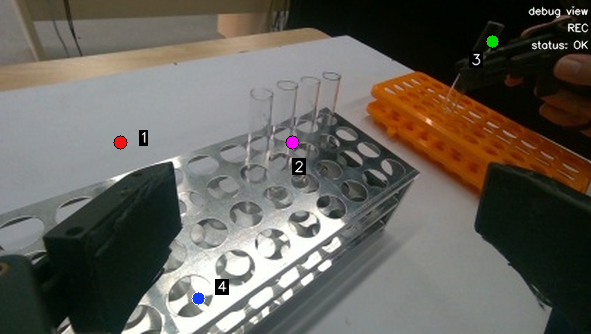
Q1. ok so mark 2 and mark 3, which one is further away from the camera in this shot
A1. mark 3

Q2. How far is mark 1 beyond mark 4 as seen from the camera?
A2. 16.3 centimetres

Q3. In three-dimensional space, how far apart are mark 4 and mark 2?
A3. 12.7 centimetres

